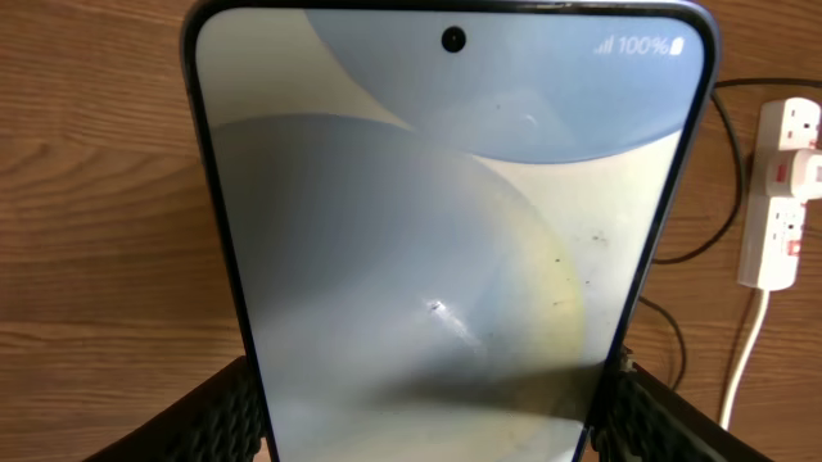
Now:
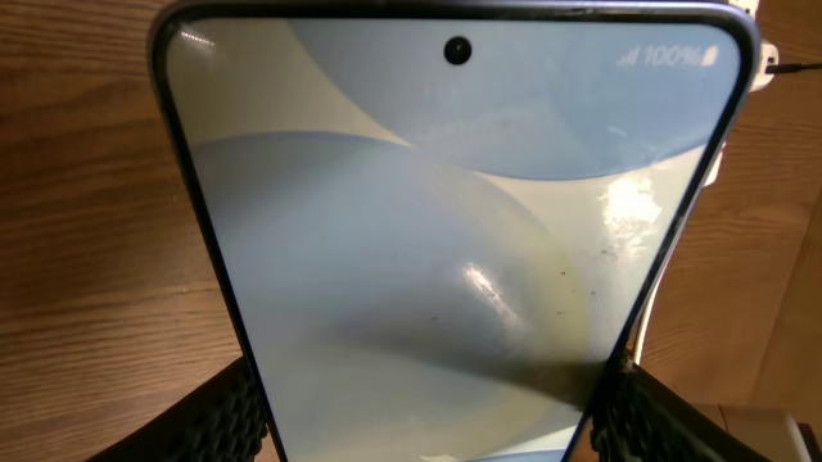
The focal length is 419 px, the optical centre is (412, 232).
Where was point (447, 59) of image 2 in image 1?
moved
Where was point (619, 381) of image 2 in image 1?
on the gripper
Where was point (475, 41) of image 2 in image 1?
moved
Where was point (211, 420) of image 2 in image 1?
on the gripper
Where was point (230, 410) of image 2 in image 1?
on the gripper
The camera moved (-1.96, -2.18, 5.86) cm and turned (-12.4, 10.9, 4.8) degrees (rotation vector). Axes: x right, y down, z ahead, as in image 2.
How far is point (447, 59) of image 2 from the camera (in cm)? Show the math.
Same point in image 1: it moved, so can't triangulate
Depth ~ 5.5 cm
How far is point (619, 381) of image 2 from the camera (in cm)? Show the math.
Same point in image 1: it moves with the camera, so can't triangulate
Depth ~ 8.0 cm
